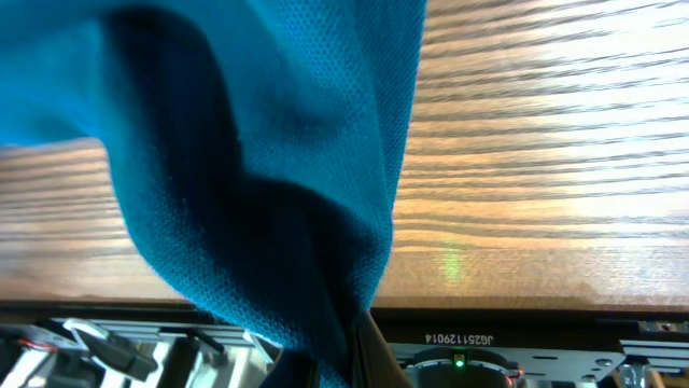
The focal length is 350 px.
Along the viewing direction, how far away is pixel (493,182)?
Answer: Roughly 15.4 cm.
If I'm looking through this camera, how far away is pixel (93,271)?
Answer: Roughly 28.7 cm.
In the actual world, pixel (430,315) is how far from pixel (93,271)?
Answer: Roughly 27.6 cm.
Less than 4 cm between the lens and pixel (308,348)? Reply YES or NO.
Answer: NO.
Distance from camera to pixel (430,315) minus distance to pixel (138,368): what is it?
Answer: Roughly -10.1 cm.
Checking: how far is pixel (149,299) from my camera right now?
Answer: Roughly 32.1 cm.
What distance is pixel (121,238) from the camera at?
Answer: Roughly 23.8 cm.
